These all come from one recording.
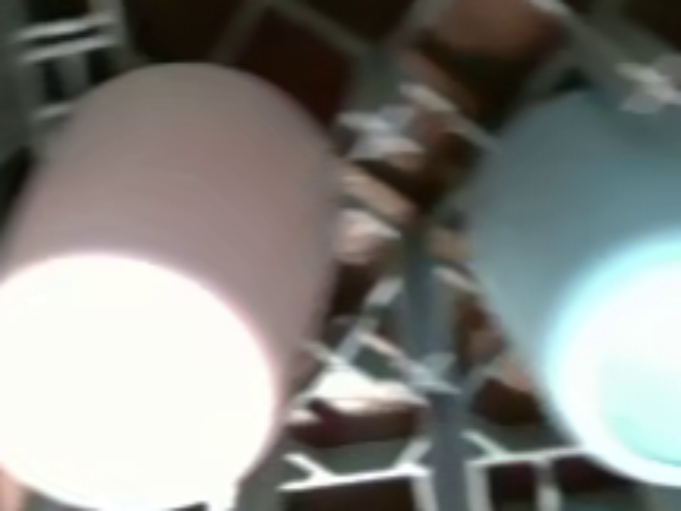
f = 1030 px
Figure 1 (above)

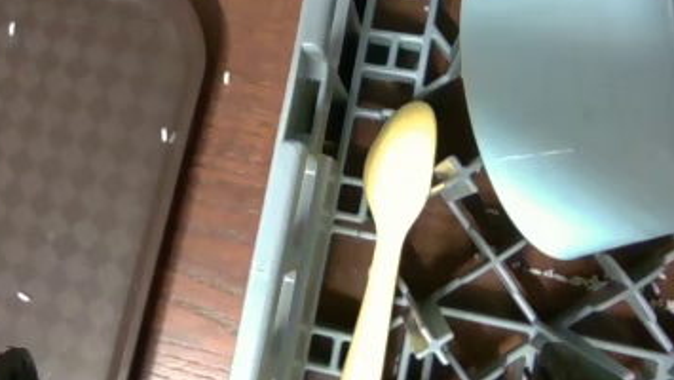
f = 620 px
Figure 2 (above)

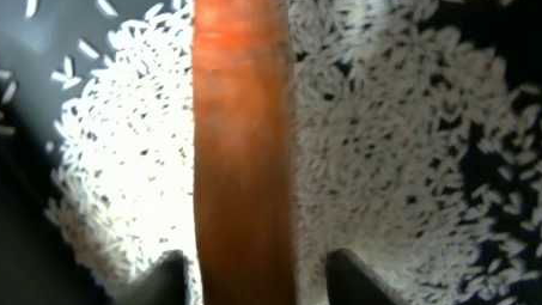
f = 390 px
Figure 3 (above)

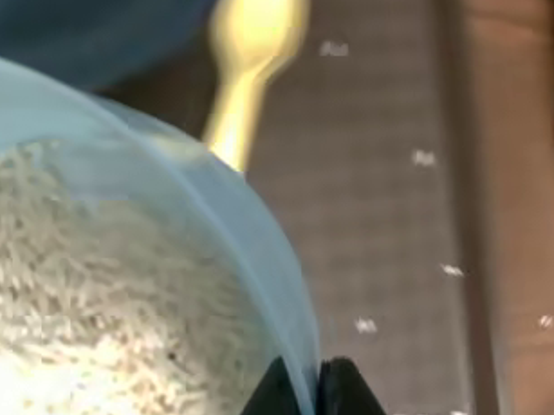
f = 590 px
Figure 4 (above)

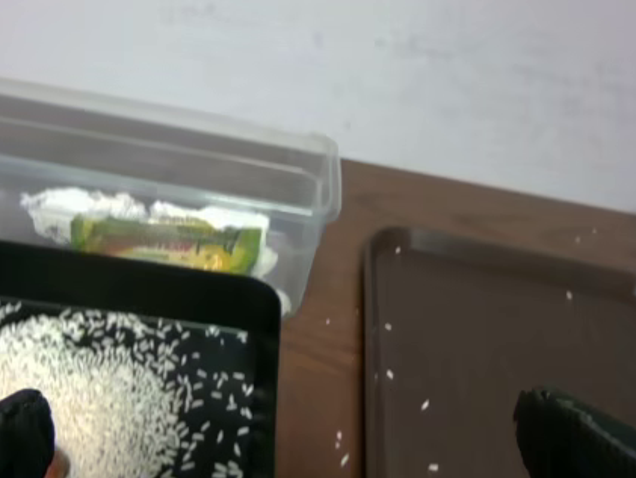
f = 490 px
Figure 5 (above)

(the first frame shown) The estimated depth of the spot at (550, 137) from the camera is 24 cm.
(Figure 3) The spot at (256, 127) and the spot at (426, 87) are 6 cm apart.
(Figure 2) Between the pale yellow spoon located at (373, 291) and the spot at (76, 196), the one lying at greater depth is the spot at (76, 196).
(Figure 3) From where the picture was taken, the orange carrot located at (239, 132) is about 9 cm away.
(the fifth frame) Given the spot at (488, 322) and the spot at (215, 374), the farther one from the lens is the spot at (488, 322).
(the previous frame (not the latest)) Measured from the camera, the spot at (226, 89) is 26 cm away.
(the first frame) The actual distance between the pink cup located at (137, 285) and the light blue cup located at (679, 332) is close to 10 cm.
